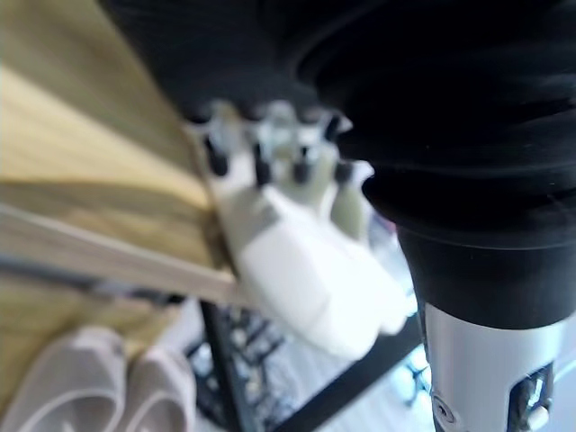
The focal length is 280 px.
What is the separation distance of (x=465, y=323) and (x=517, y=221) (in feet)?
0.140

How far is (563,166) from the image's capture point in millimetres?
59

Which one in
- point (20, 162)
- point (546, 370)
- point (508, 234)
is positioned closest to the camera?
point (508, 234)

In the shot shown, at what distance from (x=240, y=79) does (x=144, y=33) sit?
27 millimetres

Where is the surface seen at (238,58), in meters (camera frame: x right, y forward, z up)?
(-0.015, 0.078, 0.048)

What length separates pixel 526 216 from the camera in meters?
0.060

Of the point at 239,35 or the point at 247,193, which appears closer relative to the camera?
the point at 239,35

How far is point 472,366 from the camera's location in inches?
3.73

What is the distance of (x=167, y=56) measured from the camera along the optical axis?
0.080 m

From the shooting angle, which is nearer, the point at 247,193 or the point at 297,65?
the point at 297,65

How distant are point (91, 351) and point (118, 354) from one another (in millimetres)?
32

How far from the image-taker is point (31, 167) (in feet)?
0.499

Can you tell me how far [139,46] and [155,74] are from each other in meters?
0.011

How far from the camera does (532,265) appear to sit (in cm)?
7.2

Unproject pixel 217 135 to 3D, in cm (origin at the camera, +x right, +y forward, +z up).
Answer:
(-3.6, 13.4, 4.6)

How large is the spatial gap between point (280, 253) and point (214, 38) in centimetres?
13.1

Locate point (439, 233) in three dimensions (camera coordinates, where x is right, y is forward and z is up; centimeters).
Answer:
(3.5, 6.7, 0.0)

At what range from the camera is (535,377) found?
0.291 ft

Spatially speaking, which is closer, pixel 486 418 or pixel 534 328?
pixel 534 328

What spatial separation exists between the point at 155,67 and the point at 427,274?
0.106 m

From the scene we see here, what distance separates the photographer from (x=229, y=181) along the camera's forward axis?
19.9cm

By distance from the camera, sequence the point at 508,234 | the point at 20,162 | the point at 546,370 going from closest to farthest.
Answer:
the point at 508,234 → the point at 546,370 → the point at 20,162

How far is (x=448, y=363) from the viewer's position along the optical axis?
0.331 feet
